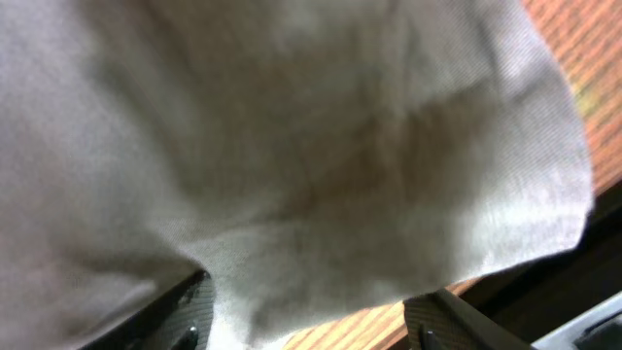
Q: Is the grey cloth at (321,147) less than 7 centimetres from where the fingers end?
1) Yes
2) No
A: 1)
